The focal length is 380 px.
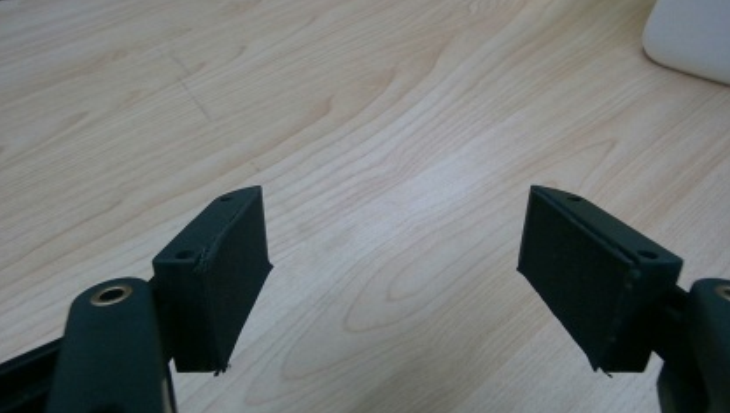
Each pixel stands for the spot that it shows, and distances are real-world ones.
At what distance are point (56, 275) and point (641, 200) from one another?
28.2 centimetres

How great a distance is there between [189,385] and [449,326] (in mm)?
103

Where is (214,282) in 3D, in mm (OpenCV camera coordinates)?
(-30, 15, 74)

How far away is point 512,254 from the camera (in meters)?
0.17

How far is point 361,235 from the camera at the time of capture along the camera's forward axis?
181mm

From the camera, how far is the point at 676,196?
185 millimetres

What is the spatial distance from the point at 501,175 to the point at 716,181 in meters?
0.10

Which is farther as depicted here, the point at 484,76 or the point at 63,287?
the point at 484,76

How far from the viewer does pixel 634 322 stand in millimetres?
72

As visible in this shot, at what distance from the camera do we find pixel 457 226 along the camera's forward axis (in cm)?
18.1

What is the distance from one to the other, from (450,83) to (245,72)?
5.62 inches

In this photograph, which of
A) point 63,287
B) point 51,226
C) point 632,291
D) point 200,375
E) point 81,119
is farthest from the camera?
point 81,119

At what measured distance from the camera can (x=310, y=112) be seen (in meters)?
0.24

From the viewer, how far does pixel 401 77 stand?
25.4 cm

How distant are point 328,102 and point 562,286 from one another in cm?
19.0

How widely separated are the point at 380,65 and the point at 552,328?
19.6cm

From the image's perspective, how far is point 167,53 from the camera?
0.29 m

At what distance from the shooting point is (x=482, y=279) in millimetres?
164

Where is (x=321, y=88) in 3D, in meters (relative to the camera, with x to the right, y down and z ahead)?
(-0.029, -0.078, 0.252)

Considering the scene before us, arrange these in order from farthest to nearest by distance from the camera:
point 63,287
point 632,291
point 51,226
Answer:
point 51,226 > point 63,287 > point 632,291

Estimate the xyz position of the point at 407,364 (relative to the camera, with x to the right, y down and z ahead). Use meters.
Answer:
(0.016, 0.061, 0.145)

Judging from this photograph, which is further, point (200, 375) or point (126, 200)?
point (126, 200)

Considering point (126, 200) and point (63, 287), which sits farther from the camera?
point (126, 200)
